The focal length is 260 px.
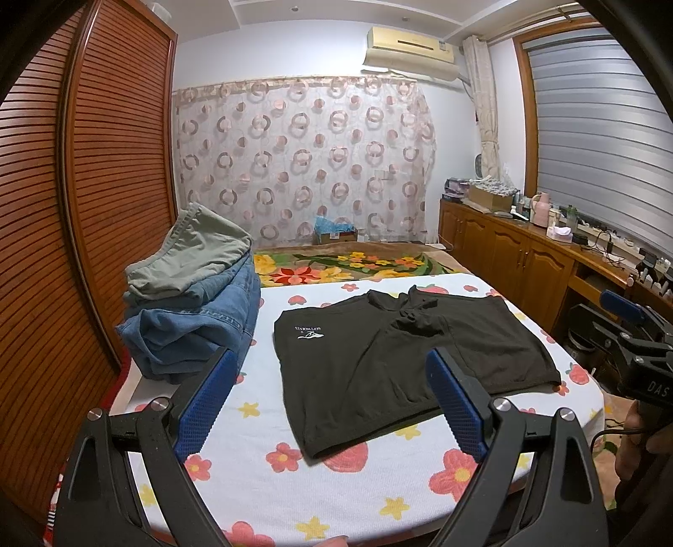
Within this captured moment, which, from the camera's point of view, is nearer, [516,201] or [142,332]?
[142,332]

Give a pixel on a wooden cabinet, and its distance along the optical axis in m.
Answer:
(529, 258), 1.222 m

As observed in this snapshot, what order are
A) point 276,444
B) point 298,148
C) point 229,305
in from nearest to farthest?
point 276,444 → point 229,305 → point 298,148

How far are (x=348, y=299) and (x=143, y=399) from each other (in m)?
0.388

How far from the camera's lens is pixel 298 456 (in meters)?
0.213

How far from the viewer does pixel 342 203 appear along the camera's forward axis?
2.177m

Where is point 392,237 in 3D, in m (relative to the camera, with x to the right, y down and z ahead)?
(0.562, -0.399, 2.277)

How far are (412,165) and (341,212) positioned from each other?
76.9 cm

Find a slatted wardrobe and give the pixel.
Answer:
[84, 189]

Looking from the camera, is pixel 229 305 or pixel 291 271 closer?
pixel 229 305

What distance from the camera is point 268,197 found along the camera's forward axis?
6.952 ft

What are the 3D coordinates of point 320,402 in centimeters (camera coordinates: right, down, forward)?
(-1.1, 13.6, 27.3)

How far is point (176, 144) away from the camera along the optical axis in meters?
1.802

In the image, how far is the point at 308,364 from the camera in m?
0.332

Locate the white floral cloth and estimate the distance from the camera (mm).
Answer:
[345, 484], 184 mm

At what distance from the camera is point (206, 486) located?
168mm

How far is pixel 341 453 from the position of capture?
0.216 m

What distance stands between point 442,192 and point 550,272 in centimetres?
135.0

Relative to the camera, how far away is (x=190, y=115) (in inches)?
66.98

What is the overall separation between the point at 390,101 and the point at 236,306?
88.98 inches
